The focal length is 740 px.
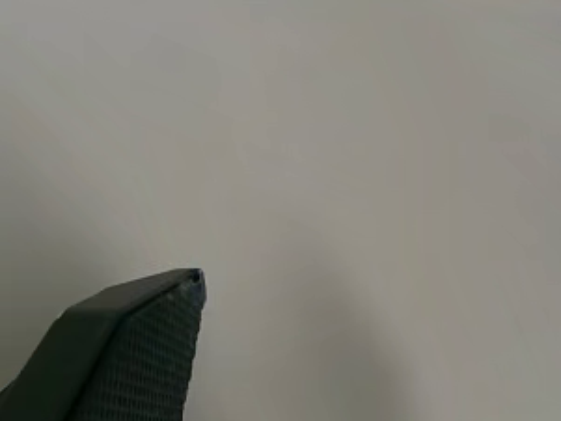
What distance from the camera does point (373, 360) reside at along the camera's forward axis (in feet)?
0.600

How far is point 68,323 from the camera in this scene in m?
0.078

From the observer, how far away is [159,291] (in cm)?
8.9

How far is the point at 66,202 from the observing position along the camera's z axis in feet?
0.554
